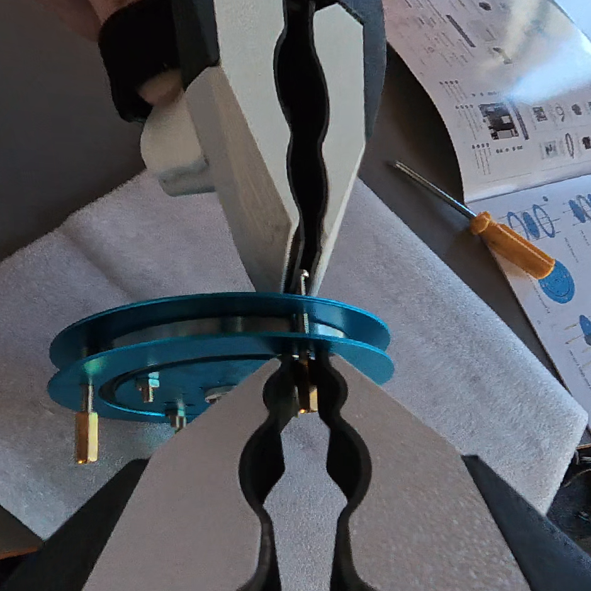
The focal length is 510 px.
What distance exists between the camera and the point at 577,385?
36.3cm

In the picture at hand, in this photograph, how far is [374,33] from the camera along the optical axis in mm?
199

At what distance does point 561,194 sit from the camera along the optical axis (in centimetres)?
46.0

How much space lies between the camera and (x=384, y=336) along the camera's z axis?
0.169m

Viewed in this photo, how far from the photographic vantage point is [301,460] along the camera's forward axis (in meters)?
0.246

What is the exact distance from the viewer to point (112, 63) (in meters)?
0.182
